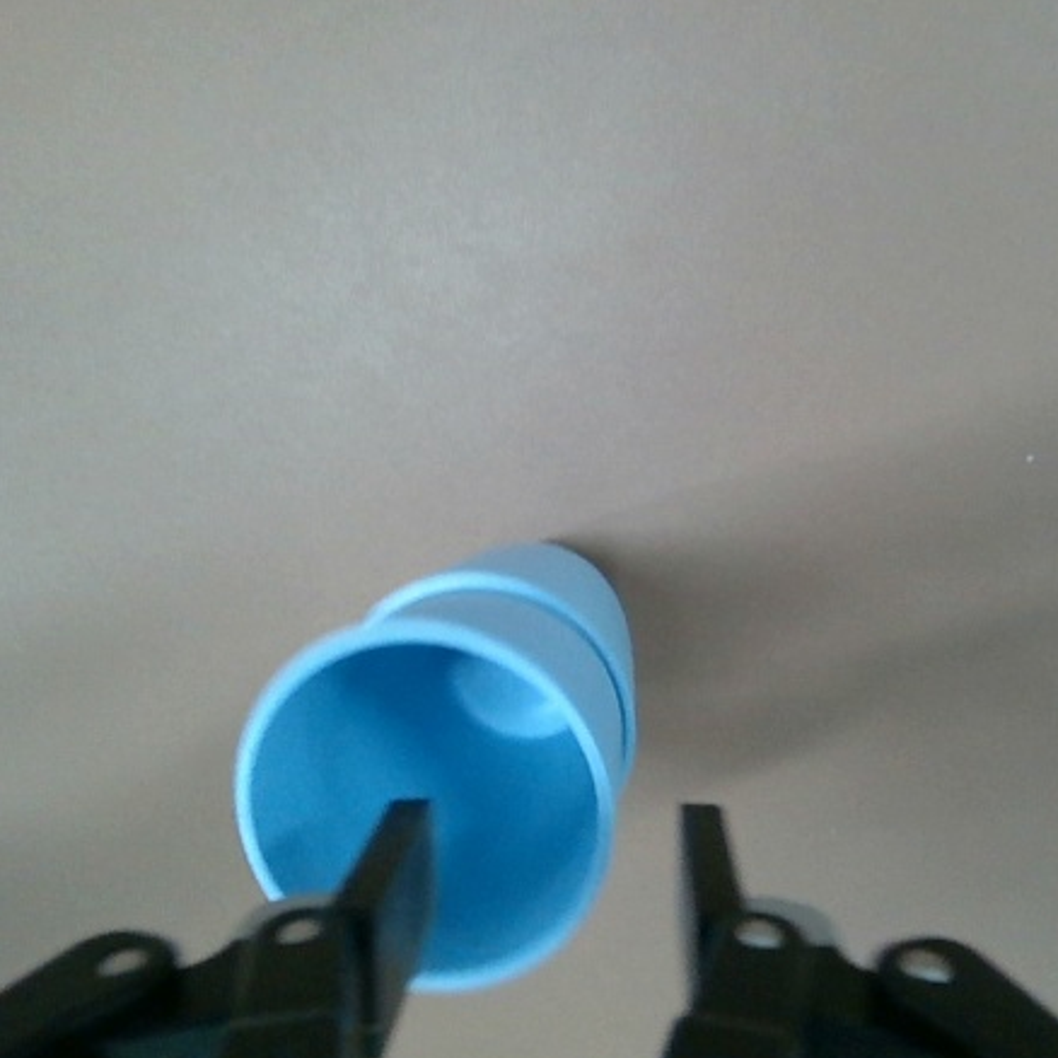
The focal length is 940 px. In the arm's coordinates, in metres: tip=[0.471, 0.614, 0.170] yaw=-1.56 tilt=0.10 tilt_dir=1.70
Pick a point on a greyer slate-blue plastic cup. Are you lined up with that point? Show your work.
Greyer slate-blue plastic cup: pixel (571, 600)
Spot straight below the gripper: (602, 725)
Error right in the image ≈ -0.012 m
Error up in the image ≈ 0.025 m
Image right, in the arm's axes = (cos(yaw), sin(yaw)) = (cos(-1.56), sin(-1.56)) = (0.011, -1.000)
Image up, in the arm's axes = (-sin(yaw), cos(yaw)) = (1.000, 0.011)
Move = error right * image right + error up * image up = -0.012 * (0.011, -1.000) + 0.025 * (1.000, 0.011) = (0.025, 0.012) m
Goal = tip + move = (0.471, 0.614) + (0.025, 0.012) = (0.496, 0.626) m
Length of the move = sqrt(0.025^2 + 0.012^2) = 0.028 m
Lined up (within 0.02 m)? 0.028 >= 0.02, so no
